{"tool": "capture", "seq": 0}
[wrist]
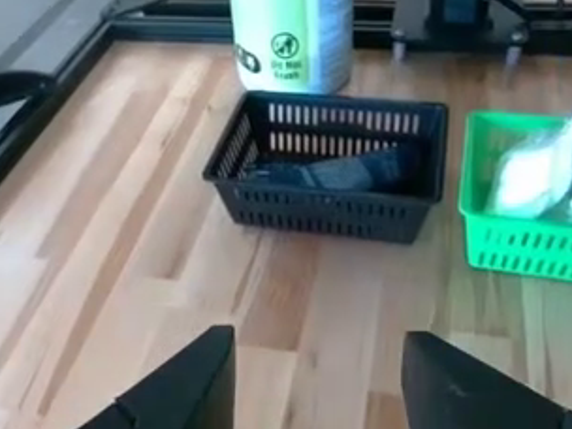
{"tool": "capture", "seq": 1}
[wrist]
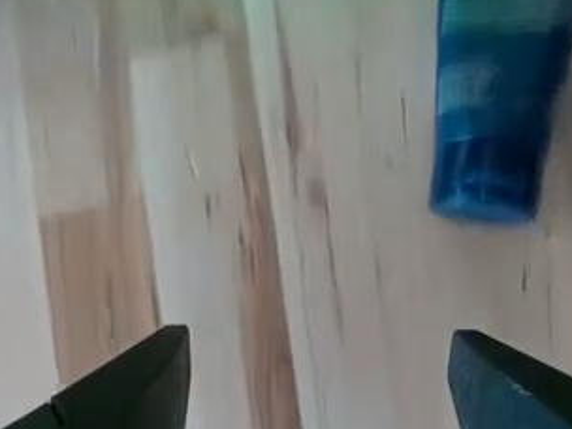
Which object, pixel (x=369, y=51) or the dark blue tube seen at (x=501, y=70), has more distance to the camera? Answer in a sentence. Pixel (x=369, y=51) is the farther one.
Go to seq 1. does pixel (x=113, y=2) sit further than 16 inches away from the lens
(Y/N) N.
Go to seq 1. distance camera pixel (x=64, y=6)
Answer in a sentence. It's roughly 8.6 inches from the lens.
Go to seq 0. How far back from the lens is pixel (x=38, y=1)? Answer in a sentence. I'd estimate 122.0 inches.
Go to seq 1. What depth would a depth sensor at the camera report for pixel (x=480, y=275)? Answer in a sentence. The depth is 7.1 inches.
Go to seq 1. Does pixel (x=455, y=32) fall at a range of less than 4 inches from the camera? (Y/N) N.
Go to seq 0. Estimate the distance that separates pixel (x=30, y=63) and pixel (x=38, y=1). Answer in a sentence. That's roughly 27.0 inches.
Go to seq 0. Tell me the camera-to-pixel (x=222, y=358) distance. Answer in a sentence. That's 3.6 inches.
